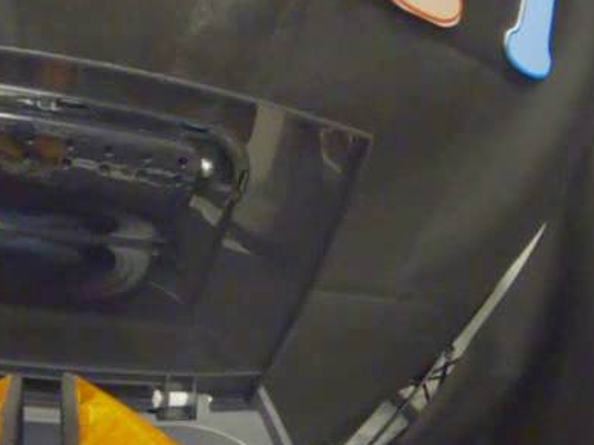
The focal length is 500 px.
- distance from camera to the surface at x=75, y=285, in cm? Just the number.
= 24.3
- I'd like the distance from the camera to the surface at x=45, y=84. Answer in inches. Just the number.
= 7.3
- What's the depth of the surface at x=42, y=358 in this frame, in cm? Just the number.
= 25.9
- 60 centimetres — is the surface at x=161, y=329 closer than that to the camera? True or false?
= True.
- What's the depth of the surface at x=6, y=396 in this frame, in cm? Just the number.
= 11.1
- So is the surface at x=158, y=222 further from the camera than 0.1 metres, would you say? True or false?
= True.
